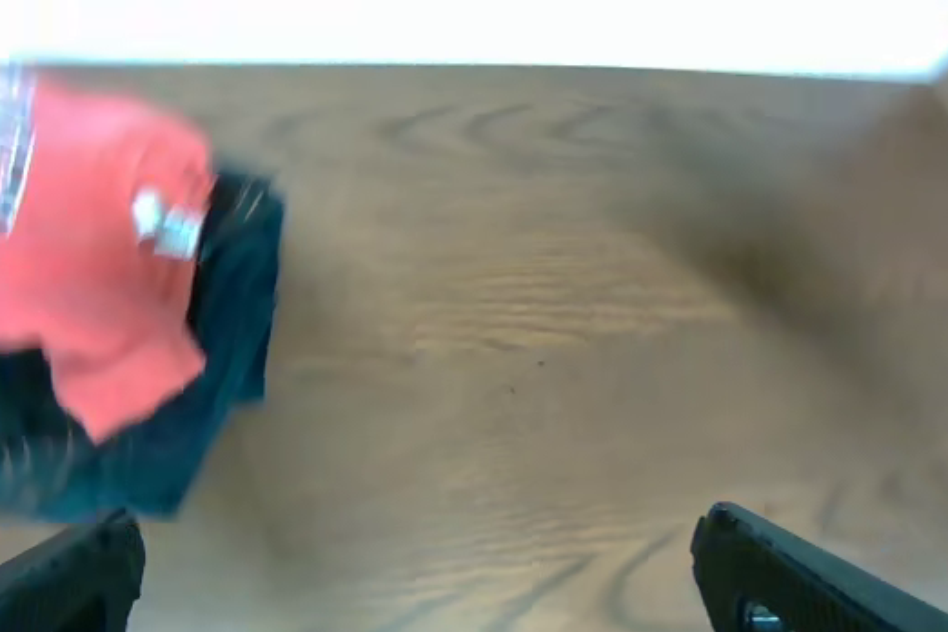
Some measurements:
[request] If the hand keeps moving straight where it points, how far until the fingertips are level with the T-shirt seen at x=22, y=184?
[reply] Around 270 millimeters.
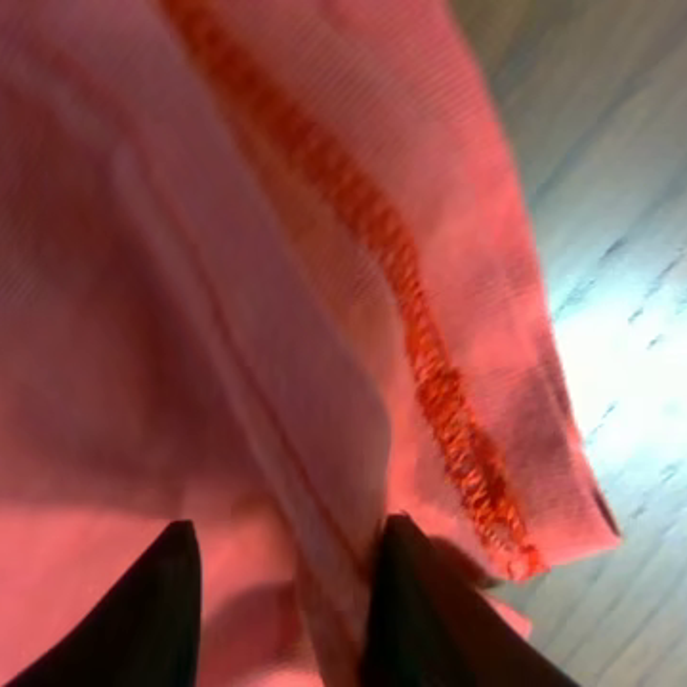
[request] If the hand keeps moving straight where it points, how far until the fingertips are level with the coral fabric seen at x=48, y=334?
[reply] Around 19 millimeters.
